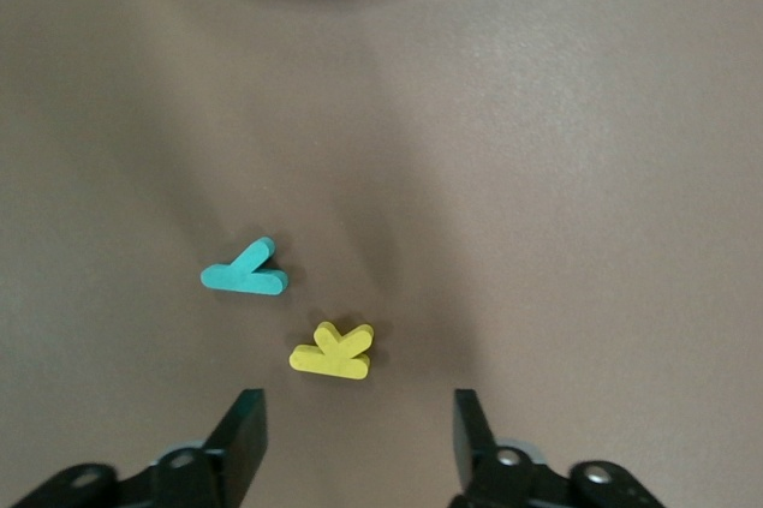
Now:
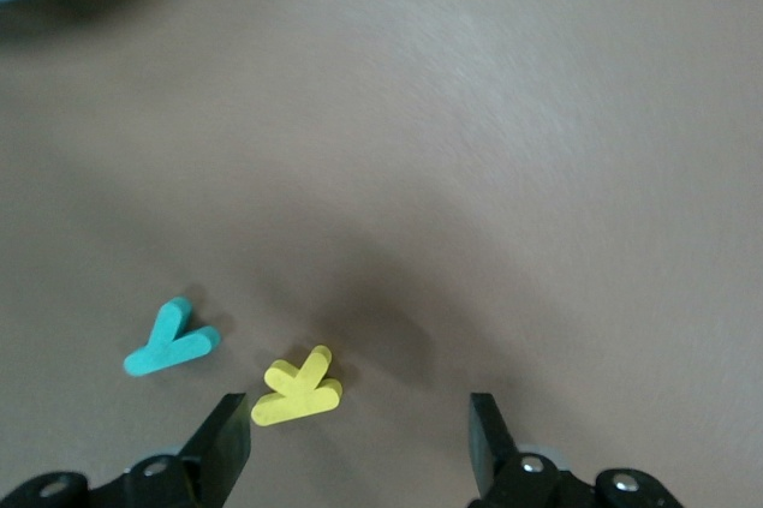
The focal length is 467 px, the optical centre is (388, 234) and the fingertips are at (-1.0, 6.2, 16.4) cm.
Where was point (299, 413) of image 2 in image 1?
[330, 372]
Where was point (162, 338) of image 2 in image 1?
[244, 266]
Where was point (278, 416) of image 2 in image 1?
[311, 366]
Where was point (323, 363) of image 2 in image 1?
[368, 341]
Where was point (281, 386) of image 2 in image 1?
[325, 345]
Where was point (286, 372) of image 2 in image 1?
[333, 335]
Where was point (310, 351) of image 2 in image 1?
[357, 326]
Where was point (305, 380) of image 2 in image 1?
[346, 348]
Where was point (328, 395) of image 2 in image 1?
[359, 367]
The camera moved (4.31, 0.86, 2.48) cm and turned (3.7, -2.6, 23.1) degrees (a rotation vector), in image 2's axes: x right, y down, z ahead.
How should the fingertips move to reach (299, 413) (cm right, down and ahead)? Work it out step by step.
In image 1: (330, 372)
Lens distortion: small
With the camera's turn undone = (330, 372) rotated by (-3.7, 2.6, -23.1) degrees = (416, 412)
Disparity in x = 416 - 299 = 117 px
Pixels from centre = 416 - 388 = 28 px
Depth = (focal length · move right - pixels from centre · move ahead) / disparity = (467 · 4.31 - 28 · 2.48) / 117 = (2012.77 - 69.44) / 117 = 1943.33 / 117 = 16.6 cm
Right of the camera = (x - centre x) · depth / focal length = (299 - 388) · 16.6 / 467 = -3.2 cm
Down from the camera = (y - centre y) · depth / focal length = (413 - 234) · 16.6 / 467 = 6.4 cm
From the fingertips = (right, down, depth) - fingertips = (-3.2, 6.4, 16.6) - (-1.0, 6.2, 16.4) = (-2.2, 0.2, 0.2) cm
Between the fingers? maybe
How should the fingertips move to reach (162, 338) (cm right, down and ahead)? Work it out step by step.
In image 1: (244, 266)
Lens distortion: small
With the camera's turn undone = (244, 266) rotated by (-3.7, 2.6, -23.1) degrees = (295, 345)
Disparity in x = 295 - 162 = 133 px
Pixels from centre = 295 - 388 = -93 px
Depth = (focal length · move right - pixels from centre · move ahead) / disparity = (467 · 4.31 - (-93) · 2.48) / 133 = (2012.77 - (-230.64)) / 133 = 2243.41 / 133 = 16.9 cm
Right of the camera = (x - centre x) · depth / focal length = (162 - 388) · 16.9 / 467 = -8.2 cm
Down from the camera = (y - centre y) · depth / focal length = (338 - 234) · 16.9 / 467 = 3.8 cm
From the fingertips = (right, down, depth) - fingertips = (-8.2, 3.8, 16.9) - (-1.0, 6.2, 16.4) = (-7.2, -2.4, 0.5) cm
Between the fingers? no
